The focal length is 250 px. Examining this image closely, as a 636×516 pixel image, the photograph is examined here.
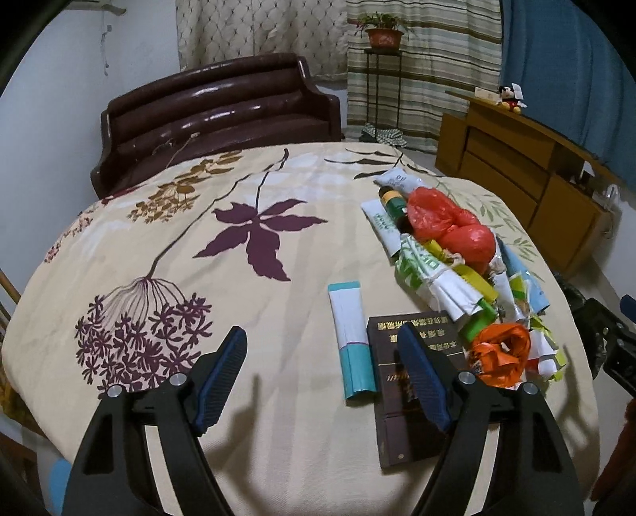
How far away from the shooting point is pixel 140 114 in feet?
4.11

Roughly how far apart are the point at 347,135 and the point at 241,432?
248.7cm

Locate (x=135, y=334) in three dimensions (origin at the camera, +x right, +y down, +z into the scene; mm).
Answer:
(-149, 54, 148)

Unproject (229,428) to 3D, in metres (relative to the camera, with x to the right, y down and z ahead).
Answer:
(-0.053, 0.093, 0.110)

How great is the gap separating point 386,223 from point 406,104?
2.10 metres

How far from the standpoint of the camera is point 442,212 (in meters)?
0.19

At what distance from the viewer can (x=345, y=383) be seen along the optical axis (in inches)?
5.01

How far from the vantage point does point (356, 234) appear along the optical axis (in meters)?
0.23

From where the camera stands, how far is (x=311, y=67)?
172.7 cm

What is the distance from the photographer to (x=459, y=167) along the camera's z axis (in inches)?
57.13

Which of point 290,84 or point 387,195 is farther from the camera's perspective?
point 290,84

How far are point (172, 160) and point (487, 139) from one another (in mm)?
1994

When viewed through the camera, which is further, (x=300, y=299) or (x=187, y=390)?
(x=300, y=299)

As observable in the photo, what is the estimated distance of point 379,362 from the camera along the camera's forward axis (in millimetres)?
121

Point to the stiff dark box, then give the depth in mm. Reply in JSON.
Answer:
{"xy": [402, 421], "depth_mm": 97}

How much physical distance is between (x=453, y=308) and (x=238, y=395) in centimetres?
14.2

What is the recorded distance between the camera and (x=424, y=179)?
1.058 ft

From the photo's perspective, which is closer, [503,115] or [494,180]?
[503,115]
